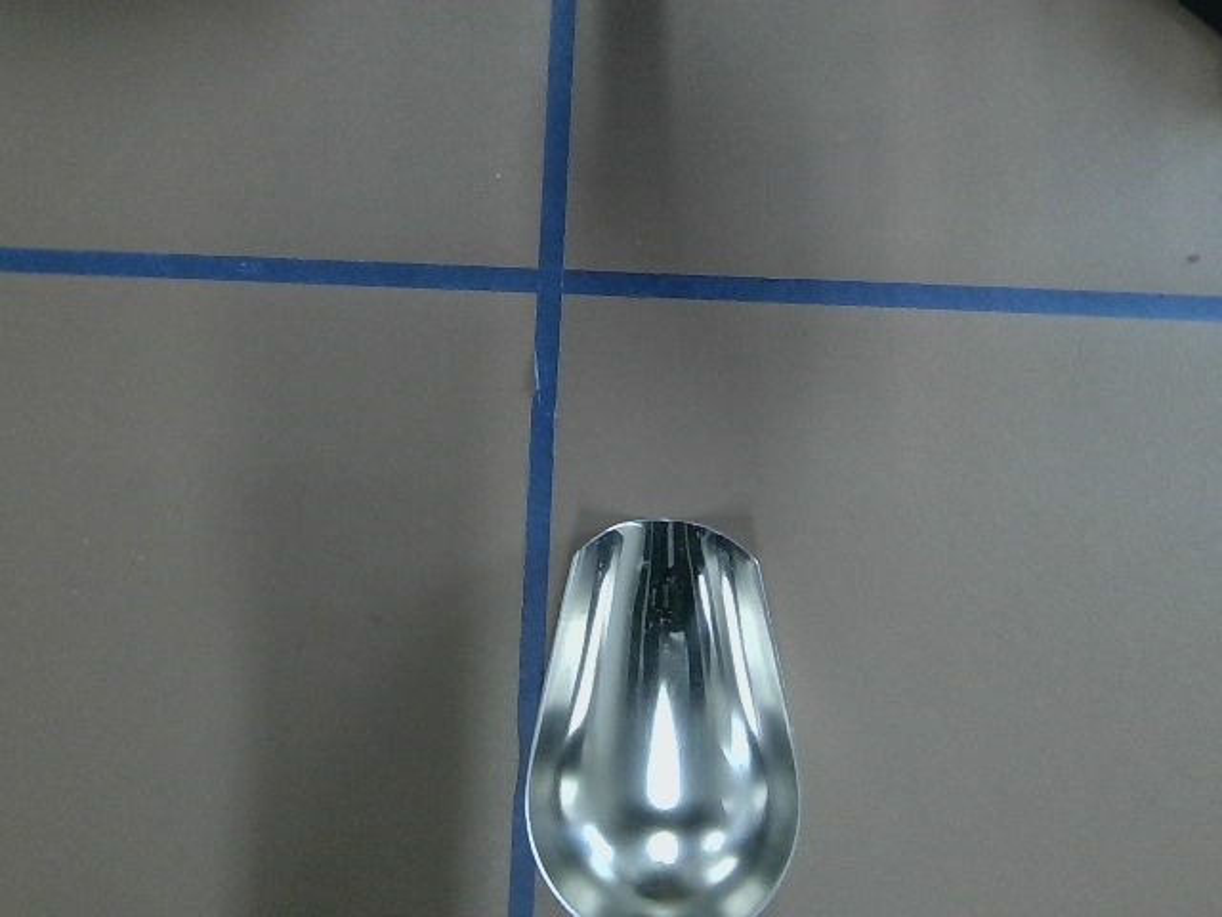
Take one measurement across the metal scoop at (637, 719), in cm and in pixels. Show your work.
Physical size ≈ 9.6 cm
Edge pixels: (537, 719), (789, 719)
Size in the image = 789 - 537 = 252 px
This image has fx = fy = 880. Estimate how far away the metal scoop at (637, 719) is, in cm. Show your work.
Depth = focal length * physical size / size in the image = 880 * 9.6 / 252 = 33.5 cm
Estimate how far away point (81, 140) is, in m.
0.36
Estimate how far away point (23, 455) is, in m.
0.35
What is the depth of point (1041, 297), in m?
0.36
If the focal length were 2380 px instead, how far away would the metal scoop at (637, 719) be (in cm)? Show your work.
Depth = focal length * physical size / size in the image = 2380 * 9.6 / 252 = 90.7 cm
